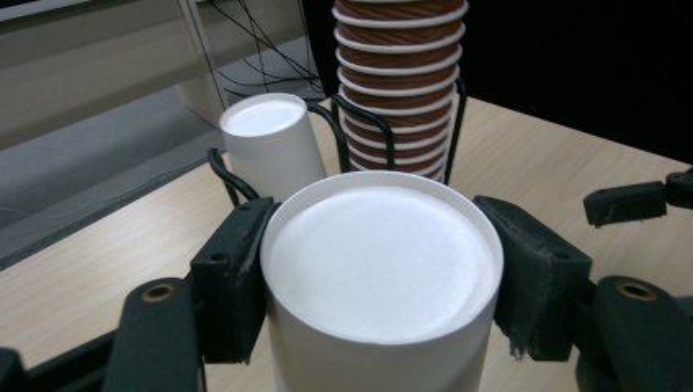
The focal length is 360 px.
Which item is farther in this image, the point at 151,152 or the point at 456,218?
the point at 151,152

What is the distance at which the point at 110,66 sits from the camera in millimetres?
1271

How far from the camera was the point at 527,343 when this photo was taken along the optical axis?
0.074m

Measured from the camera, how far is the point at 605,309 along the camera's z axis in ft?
0.196

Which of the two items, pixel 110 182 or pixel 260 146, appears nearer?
pixel 260 146

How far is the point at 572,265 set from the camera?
0.066 m

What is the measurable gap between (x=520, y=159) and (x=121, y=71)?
4.697ft

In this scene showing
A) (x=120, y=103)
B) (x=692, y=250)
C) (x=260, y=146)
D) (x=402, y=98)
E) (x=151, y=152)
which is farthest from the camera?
(x=151, y=152)

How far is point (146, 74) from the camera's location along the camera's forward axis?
53.53 inches

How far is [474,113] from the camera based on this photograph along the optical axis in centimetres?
46.7

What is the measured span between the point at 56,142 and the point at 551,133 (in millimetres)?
2245

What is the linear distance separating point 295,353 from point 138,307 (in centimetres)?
3.1

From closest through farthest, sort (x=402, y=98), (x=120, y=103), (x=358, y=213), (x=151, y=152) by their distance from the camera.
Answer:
(x=358, y=213) → (x=402, y=98) → (x=120, y=103) → (x=151, y=152)

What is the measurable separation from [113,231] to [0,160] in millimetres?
1996

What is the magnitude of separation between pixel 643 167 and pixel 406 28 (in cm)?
31.5

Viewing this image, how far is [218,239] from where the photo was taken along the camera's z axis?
7.8cm

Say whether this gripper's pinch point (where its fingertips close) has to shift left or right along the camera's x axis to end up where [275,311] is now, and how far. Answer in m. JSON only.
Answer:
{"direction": "left", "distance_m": 0.025}

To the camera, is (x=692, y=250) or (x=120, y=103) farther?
(x=120, y=103)

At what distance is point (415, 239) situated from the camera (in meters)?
0.084

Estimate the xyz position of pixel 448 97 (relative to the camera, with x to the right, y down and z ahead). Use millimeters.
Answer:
(73, -71, 253)

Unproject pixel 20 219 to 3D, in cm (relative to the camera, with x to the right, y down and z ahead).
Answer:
(-130.1, 9.2, 140.6)

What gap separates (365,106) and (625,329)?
0.215 m

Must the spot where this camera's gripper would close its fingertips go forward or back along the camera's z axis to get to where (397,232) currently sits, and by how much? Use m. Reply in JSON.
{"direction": "back", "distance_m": 0.028}

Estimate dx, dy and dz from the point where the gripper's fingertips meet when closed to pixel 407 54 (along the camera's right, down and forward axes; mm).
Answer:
(28, -95, 105)

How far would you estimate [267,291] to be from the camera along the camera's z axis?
0.076 metres

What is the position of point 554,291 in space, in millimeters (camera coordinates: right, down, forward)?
(40, 18, 68)

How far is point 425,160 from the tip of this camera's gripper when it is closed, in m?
0.173
